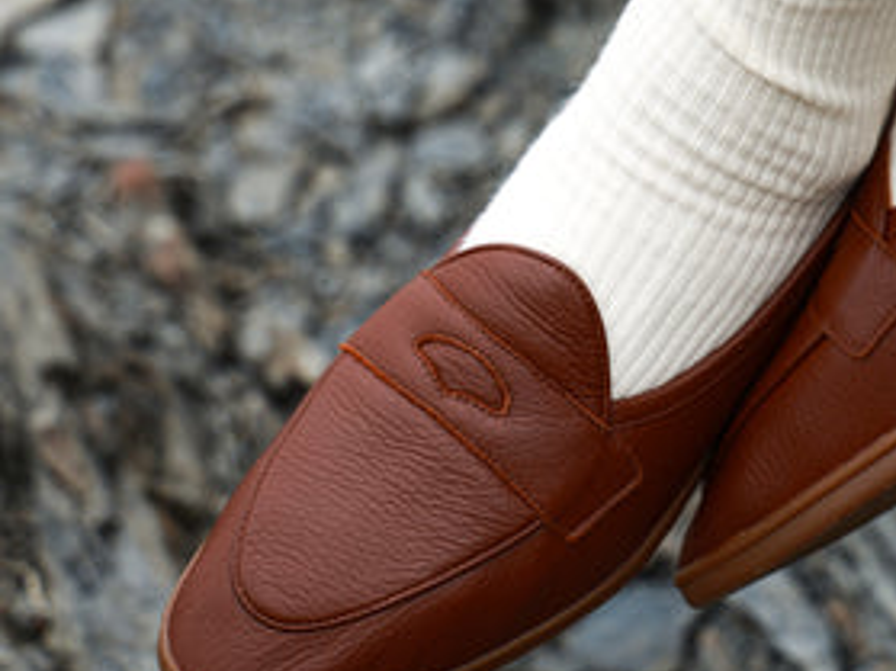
From the viewpoint of this photo, the brown leather loafer seen at (448, 496) is 765 mm away.
The image puts the loafer penny strap seen at (499, 406) at a depth of 771 mm.
From the look of it, the white ribbed sock seen at (765, 30) is 766 mm from the camera.
